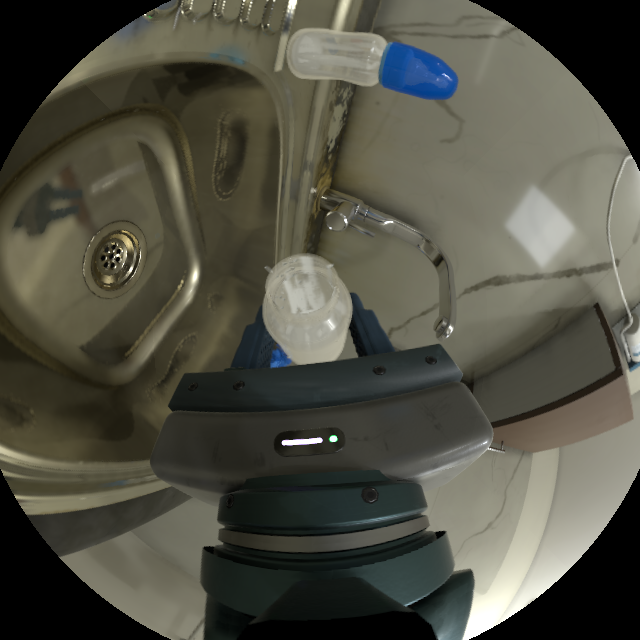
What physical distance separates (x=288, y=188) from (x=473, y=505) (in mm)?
953

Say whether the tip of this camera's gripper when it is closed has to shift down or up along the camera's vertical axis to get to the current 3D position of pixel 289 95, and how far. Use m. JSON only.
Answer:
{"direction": "up", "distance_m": 0.199}

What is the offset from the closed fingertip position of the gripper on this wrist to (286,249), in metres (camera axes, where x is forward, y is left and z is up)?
(0.159, 0.045, 0.103)

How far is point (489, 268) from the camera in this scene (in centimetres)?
31.2

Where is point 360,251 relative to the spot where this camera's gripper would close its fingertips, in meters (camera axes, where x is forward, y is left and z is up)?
(0.264, -0.094, 0.136)

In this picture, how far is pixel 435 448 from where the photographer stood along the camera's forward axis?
0.138 ft

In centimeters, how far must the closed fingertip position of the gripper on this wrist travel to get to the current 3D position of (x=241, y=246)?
22.2

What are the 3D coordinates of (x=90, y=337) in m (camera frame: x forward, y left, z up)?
(0.179, 0.336, -0.026)

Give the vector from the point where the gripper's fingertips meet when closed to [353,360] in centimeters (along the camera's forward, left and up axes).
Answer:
(-8.7, -2.0, -2.3)

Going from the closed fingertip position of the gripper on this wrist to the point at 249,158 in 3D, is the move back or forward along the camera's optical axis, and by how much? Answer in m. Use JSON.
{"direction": "forward", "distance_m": 0.023}

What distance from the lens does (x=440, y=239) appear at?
32.6cm

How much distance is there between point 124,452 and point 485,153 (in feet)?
1.962

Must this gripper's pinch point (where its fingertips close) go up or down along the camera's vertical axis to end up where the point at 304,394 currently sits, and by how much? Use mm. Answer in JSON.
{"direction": "down", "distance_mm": 32}

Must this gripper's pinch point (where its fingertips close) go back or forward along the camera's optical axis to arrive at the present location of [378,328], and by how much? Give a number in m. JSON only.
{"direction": "back", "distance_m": 0.050}

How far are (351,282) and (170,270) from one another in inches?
15.71

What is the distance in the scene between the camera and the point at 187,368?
324mm

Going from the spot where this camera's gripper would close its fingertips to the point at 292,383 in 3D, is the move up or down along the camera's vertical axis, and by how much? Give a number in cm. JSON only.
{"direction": "down", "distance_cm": 3.0}

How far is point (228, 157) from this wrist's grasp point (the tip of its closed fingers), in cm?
21.7

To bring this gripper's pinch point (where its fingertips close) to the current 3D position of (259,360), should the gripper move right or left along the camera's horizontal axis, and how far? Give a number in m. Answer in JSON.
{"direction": "left", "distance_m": 0.023}

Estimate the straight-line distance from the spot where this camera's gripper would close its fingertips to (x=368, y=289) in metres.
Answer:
0.368
